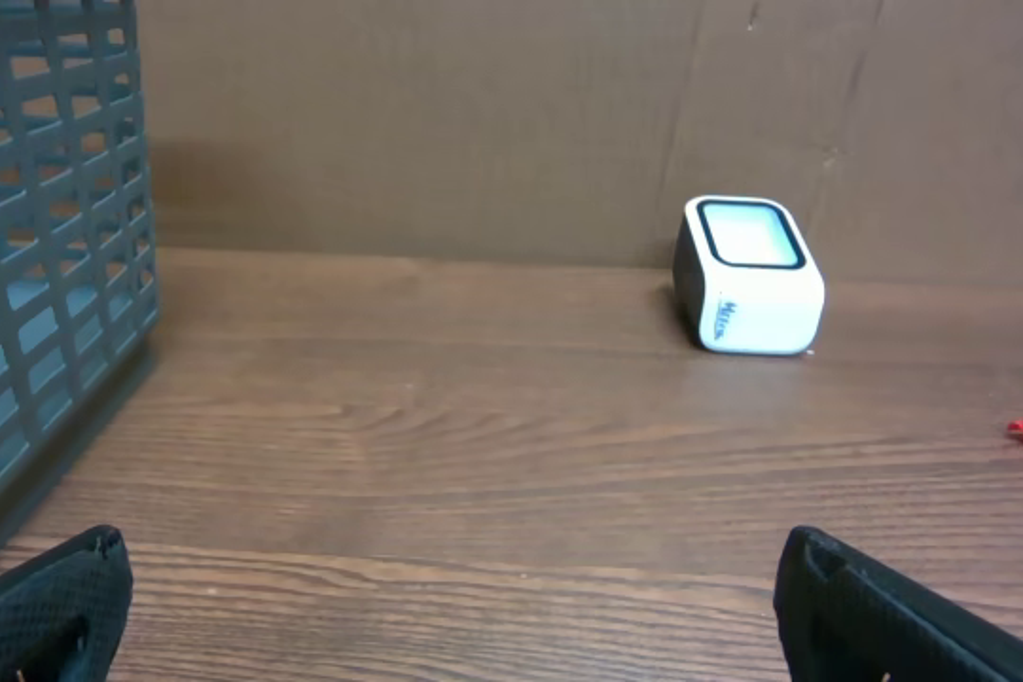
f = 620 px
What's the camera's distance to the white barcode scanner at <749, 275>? The white barcode scanner at <749, 275> sits about 17.9 inches away.
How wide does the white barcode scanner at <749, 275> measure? Around 4.5 inches, I'd say.
